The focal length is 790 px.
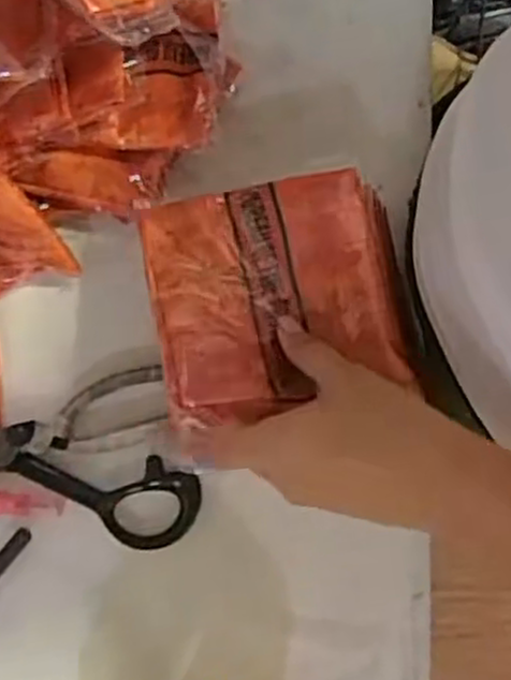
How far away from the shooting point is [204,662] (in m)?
0.464

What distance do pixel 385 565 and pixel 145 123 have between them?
0.281 metres

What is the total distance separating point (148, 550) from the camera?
0.471 metres

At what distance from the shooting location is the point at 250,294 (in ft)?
1.387

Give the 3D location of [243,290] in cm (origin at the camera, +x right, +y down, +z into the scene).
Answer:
(-0.6, -2.9, 42.2)

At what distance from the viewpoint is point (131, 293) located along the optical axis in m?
0.483

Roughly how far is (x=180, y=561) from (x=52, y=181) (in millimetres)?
227

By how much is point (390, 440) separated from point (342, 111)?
0.771ft

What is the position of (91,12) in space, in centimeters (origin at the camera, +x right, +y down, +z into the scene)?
(-7.0, -13.9, 32.0)

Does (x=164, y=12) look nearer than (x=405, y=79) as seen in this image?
Yes

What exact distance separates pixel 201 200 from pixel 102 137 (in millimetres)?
68

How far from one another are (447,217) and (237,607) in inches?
9.66

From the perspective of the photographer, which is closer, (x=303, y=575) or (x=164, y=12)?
(x=164, y=12)

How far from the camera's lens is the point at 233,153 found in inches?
19.38

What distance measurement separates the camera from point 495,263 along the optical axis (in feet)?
1.100

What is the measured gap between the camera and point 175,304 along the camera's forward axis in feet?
1.325

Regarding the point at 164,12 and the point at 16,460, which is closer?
the point at 164,12

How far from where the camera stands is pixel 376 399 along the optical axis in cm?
36.0

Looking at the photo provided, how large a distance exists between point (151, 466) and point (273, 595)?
0.097 metres

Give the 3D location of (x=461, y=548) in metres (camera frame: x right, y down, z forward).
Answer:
(0.087, 0.085, 0.350)

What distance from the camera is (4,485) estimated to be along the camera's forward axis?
0.476m
